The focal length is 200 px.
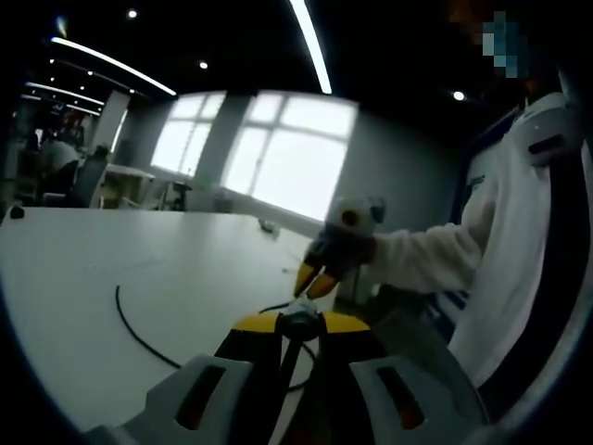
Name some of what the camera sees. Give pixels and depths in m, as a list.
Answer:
- gland (300, 315): 0.103 m

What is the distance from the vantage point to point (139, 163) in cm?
336.6

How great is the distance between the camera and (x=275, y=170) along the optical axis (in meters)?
2.649

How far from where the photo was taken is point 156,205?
178.9cm

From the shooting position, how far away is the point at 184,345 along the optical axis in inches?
11.27

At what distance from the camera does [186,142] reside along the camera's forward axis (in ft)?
9.791

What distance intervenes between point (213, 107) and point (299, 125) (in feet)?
5.627

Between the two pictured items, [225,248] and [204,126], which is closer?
[225,248]

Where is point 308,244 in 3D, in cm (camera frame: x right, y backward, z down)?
(7.8, -174.9, 18.0)

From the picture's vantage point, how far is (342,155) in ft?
7.893

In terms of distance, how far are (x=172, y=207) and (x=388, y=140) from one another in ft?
11.159

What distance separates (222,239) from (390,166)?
2127mm

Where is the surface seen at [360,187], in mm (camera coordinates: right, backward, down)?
(763, -2328, -451)

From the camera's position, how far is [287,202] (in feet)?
8.627

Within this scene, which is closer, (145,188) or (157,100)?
(145,188)

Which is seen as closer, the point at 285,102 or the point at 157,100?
the point at 285,102

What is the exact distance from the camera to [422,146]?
81.87 inches

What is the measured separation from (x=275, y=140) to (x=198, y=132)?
1.554m
